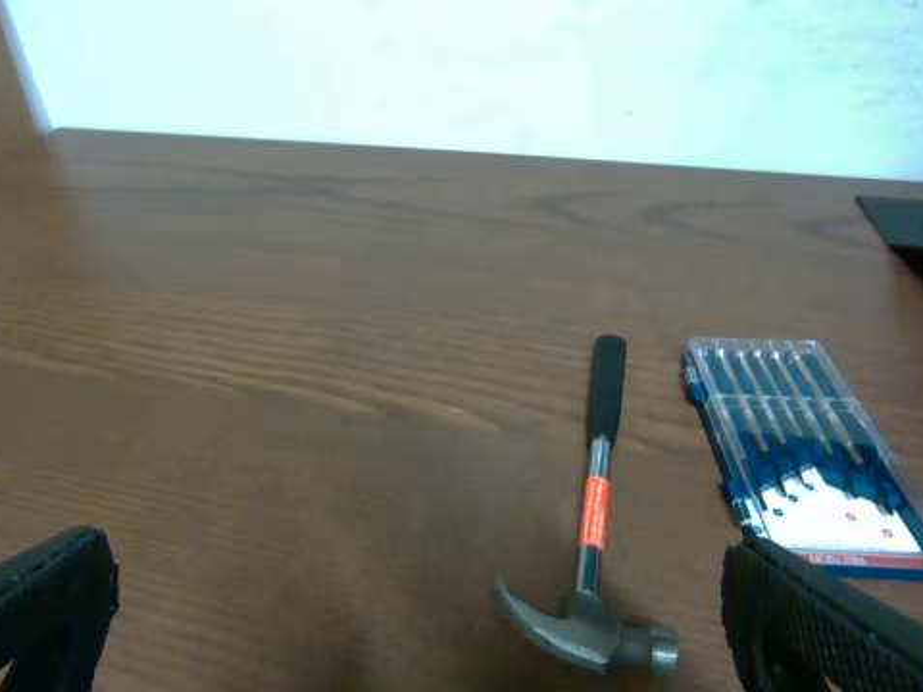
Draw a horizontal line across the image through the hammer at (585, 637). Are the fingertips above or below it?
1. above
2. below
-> 1. above
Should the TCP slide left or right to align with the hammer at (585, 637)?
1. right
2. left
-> 1. right
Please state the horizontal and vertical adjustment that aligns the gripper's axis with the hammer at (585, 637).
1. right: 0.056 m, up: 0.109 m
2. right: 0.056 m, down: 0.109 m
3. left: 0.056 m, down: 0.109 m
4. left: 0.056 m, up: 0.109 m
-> 2. right: 0.056 m, down: 0.109 m
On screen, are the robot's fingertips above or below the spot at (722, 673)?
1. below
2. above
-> 2. above
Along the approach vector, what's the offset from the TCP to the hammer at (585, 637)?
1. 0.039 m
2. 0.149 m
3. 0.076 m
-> 3. 0.076 m
